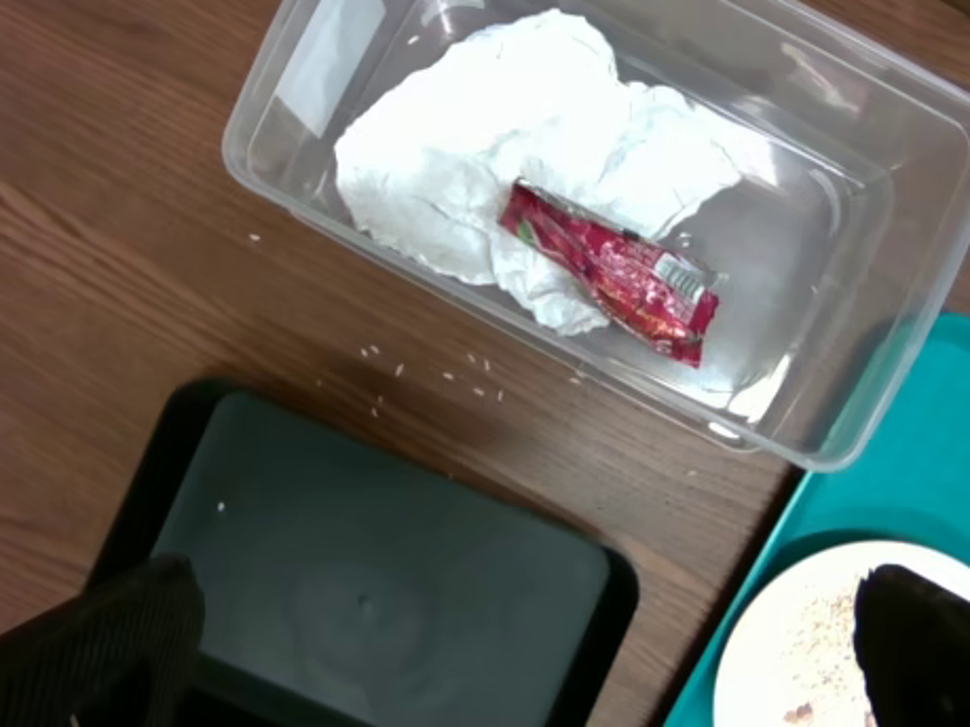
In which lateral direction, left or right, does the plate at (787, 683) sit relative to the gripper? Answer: right
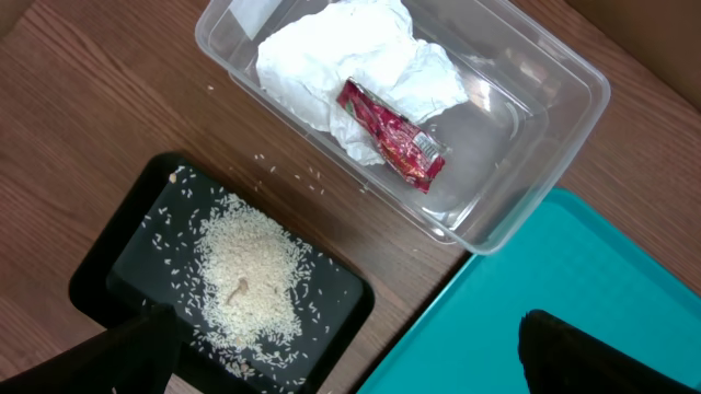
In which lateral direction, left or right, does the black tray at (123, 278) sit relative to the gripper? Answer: left
